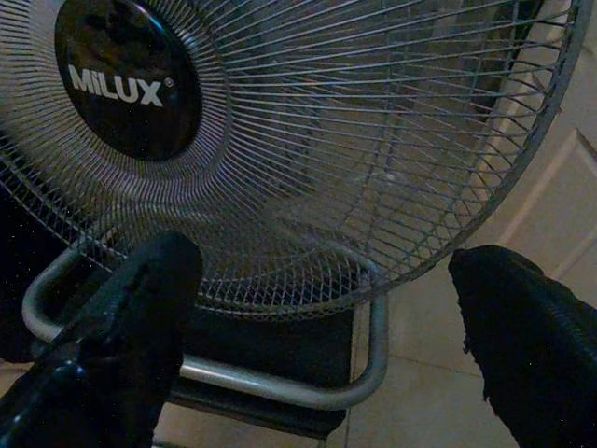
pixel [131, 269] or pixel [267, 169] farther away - Pixel [267, 169].
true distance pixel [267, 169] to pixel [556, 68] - 14.4 cm.
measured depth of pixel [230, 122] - 19.9 cm.
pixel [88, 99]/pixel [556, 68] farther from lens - Pixel [88, 99].
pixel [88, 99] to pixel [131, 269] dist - 16.5 cm.
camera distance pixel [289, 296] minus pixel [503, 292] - 23.5 cm.
